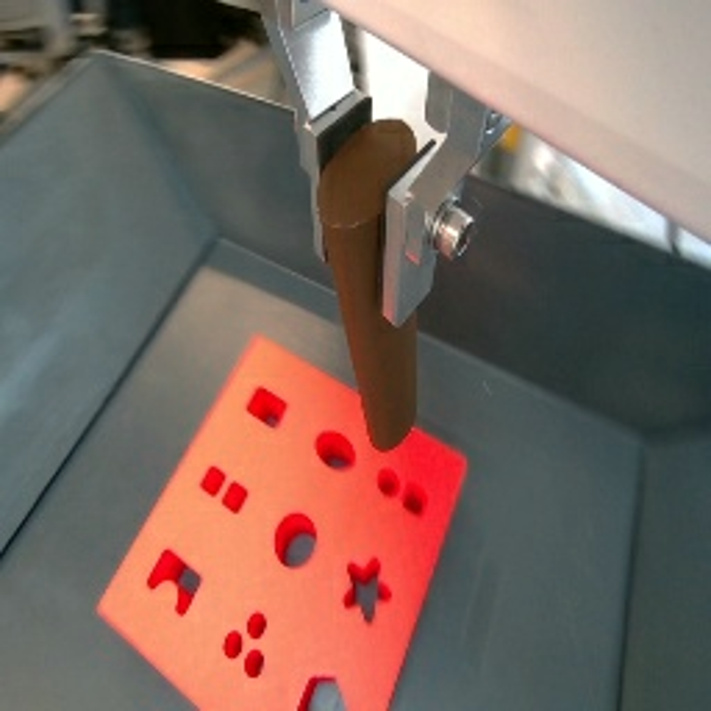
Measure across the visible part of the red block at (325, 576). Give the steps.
True size ≈ 22.9 cm
Opposite edges: (167, 485), (412, 627)
Size in the image = √((412 − 167)² + (627 − 485)²) = 283 px
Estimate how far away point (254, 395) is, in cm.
42.4
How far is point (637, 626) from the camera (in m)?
0.356
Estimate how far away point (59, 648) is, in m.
0.380
